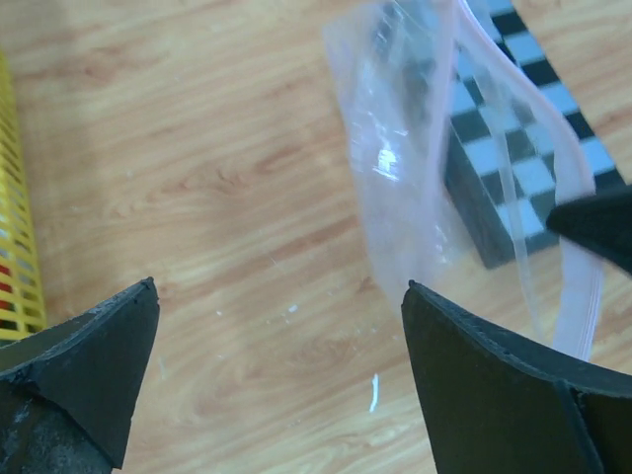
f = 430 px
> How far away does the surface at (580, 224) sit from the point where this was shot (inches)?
7 in
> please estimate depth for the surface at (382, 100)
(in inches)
19 in
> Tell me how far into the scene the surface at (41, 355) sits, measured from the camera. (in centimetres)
8 cm
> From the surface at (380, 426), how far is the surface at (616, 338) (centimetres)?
25 cm
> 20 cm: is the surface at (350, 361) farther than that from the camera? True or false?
true
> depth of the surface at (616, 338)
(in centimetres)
43 cm
